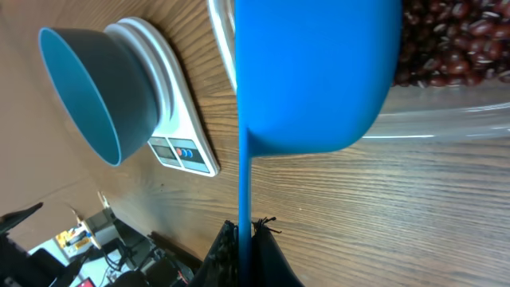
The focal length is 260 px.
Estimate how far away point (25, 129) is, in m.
0.886
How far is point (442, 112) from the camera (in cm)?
16.0
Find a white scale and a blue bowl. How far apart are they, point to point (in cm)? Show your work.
White scale: at (178, 142), depth ≈ 36.1 cm
Blue bowl: at (101, 84), depth ≈ 24.5 cm
Gap in the image plane ≈ 6.9 cm
Depth gap = 36.1 − 24.5 = 11.6 cm
Straight-line distance = √(gap in the image plane² + depth gap²) = √(6.9² + 11.6²) = 13.5 cm
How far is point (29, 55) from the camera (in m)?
0.848
